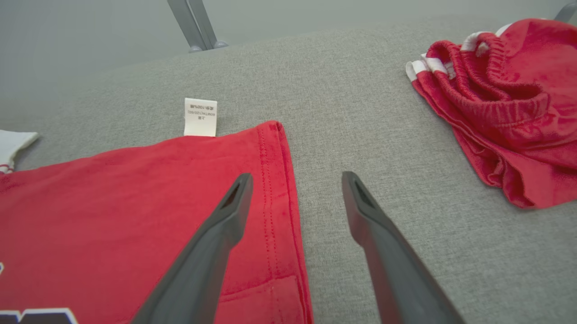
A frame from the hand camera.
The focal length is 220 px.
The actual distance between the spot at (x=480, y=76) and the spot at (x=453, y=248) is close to 0.139 meters.
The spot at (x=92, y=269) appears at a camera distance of 0.145 meters.
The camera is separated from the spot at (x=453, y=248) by 0.134 meters.
